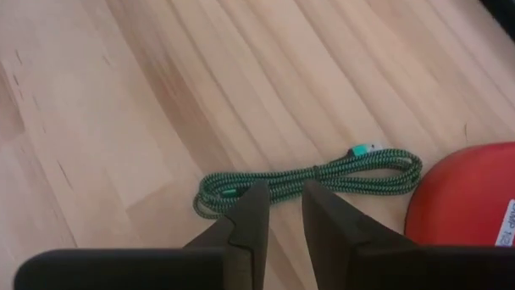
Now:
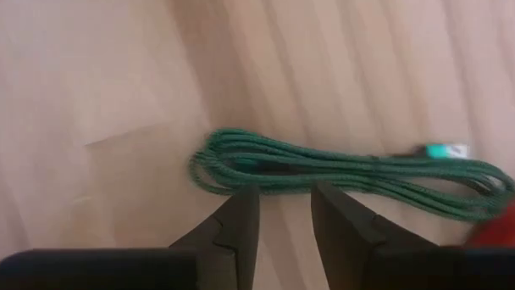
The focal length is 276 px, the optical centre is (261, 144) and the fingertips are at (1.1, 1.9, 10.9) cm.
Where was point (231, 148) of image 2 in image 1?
[219, 185]
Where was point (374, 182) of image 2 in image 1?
[321, 183]
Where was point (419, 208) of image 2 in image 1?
[360, 193]
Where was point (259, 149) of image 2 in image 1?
[237, 181]
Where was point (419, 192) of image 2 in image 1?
[355, 181]
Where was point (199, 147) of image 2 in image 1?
[198, 190]
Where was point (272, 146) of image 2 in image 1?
[245, 177]
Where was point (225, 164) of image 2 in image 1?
[216, 197]
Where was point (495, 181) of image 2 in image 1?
[405, 159]
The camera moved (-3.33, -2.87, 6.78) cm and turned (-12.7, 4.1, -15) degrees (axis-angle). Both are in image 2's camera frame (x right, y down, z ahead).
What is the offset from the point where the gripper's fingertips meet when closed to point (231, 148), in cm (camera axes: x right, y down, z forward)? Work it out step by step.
Same point in image 1: (219, 185)
Lens distortion: small
With the camera's turn undone = (219, 185) rotated by (12.7, -4.1, 15) degrees = (198, 109)
Parallax in y = 109 - 148 = -39 px
Pixels from centre = 109 - 144 = -35 px
Depth = (focal length * move down - pixels from centre * move ahead) / parallax = (276 * (-2.87) - (-35) * 6.78) / (-39) = (-792.12 - (-237.3)) / (-39) = -554.82 / (-39) = 14.2 cm
Right of the camera = (x - centre x) * depth / focal length = (231 - 261) * 14.2 / 276 = -1.5 cm
Down from the camera = (y - centre y) * depth / focal length = (148 - 144) * 14.2 / 276 = 0.2 cm
Offset = (right, down, depth) - fingertips = (-1.5, 0.2, 14.2) - (1.1, 1.9, 10.9) = (-2.6, -1.7, 3.3) cm
Between the fingers? no
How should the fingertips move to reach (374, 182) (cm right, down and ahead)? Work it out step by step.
Same point in image 1: (321, 183)
Lens distortion: small
With the camera's turn undone = (321, 183) rotated by (12.7, -4.1, 15) degrees = (296, 133)
Parallax in x = 296 - 374 = -78 px
Pixels from centre = 296 - 261 = 35 px
Depth = (focal length * move right - pixels from centre * move ahead) / parallax = (276 * (-3.33) - 35 * 6.78) / (-78) = (-919.08 - 237.3) / (-78) = -1156.38 / (-78) = 14.8 cm
Right of the camera = (x - centre x) * depth / focal length = (374 - 261) * 14.8 / 276 = 6.1 cm
Down from the camera = (y - centre y) * depth / focal length = (182 - 144) * 14.8 / 276 = 2.0 cm
Offset = (right, down, depth) - fingertips = (6.1, 2.0, 14.8) - (1.1, 1.9, 10.9) = (5.0, 0.1, 3.9) cm
Between the fingers? no
